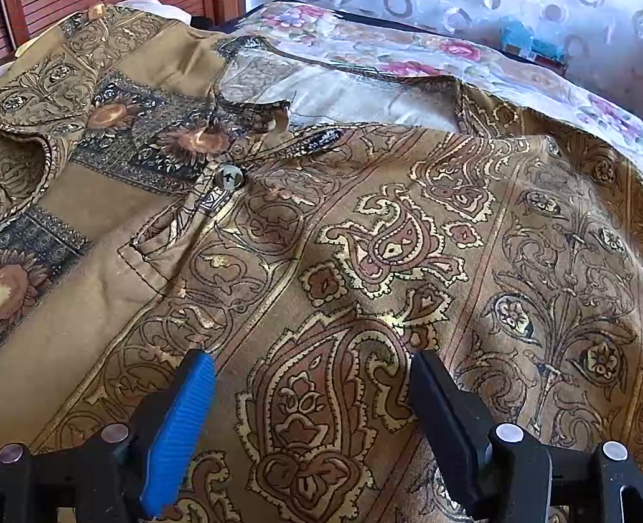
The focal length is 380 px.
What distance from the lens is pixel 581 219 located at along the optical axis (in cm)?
16.7

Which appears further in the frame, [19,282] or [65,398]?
[19,282]

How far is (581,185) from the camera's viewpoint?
7.36 inches

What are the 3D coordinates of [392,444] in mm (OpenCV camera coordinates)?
(22, 55, 105)

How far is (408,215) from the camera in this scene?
0.164m

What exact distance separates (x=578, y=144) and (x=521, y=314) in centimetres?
14.7

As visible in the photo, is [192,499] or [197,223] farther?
[197,223]

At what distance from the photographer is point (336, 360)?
4.91 inches

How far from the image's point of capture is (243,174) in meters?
0.171

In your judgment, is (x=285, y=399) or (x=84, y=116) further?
(x=84, y=116)

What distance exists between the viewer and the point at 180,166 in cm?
18.2

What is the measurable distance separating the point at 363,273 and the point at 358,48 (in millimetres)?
1066

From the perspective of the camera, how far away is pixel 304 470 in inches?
3.96

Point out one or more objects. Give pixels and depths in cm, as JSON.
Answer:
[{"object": "button", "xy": [228, 176], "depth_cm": 16.9}]

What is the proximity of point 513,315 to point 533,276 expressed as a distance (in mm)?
24

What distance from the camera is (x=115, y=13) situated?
26.2 cm

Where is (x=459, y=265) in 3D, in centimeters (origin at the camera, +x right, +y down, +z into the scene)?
(5.6, 0.2, 14.9)

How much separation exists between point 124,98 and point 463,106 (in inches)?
9.43
